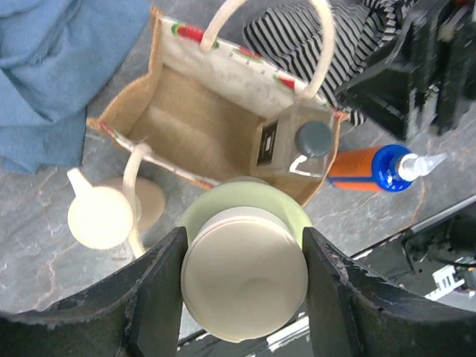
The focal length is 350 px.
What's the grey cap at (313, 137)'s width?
3.6 centimeters.
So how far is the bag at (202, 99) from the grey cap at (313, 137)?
21.0 centimeters.
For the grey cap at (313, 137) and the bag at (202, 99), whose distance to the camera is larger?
The bag.
